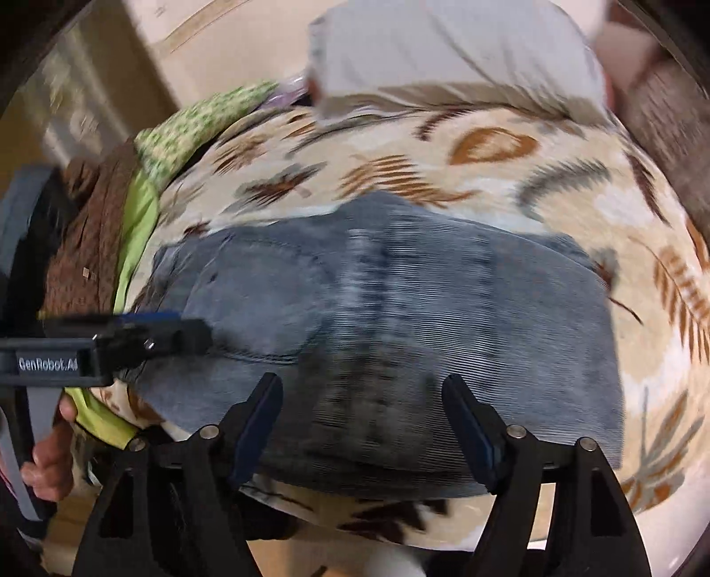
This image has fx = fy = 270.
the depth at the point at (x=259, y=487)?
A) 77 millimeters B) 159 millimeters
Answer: B
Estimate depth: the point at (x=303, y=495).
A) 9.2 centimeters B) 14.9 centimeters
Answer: B
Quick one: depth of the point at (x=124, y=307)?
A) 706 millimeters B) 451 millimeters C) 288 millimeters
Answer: C
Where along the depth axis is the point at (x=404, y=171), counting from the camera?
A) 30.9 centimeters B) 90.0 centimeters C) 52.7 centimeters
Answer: A
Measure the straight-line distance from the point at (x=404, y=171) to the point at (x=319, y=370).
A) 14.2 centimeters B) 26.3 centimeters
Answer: B
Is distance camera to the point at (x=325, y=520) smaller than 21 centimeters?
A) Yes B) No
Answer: A
